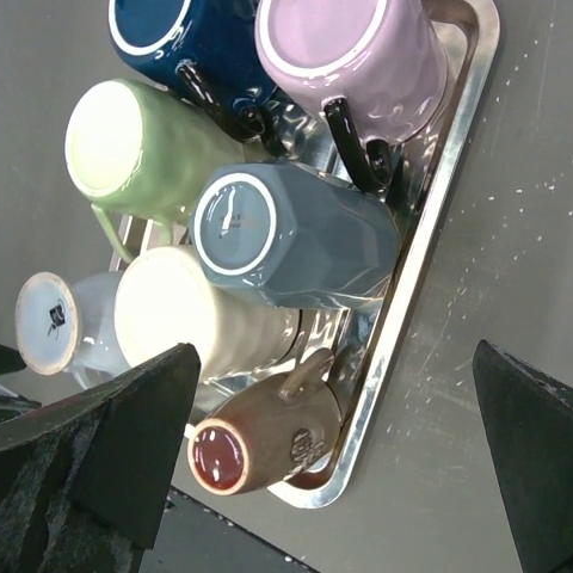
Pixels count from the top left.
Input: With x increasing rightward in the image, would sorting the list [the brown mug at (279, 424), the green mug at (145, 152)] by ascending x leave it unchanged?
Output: no
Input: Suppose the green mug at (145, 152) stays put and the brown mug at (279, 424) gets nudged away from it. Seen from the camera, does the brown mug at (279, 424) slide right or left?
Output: right
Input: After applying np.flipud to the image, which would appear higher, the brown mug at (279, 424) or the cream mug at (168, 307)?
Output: the brown mug
